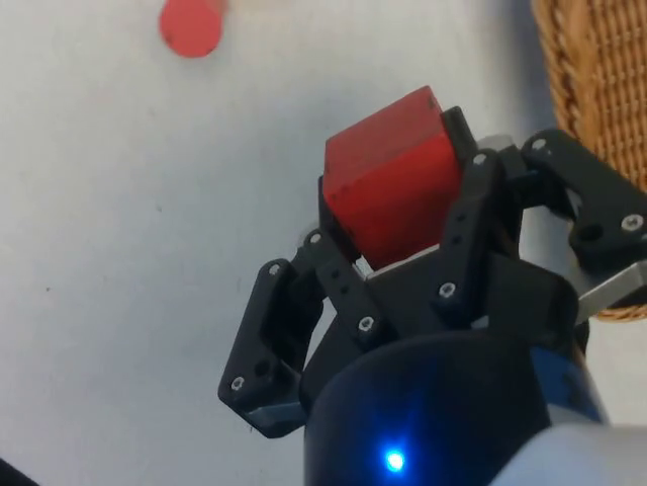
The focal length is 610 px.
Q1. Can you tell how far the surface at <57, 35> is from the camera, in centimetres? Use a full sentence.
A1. From where the picture was taken, the surface at <57, 35> is about 34.4 centimetres away.

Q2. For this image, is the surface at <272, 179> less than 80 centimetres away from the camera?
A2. yes

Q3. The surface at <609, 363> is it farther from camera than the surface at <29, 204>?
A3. yes

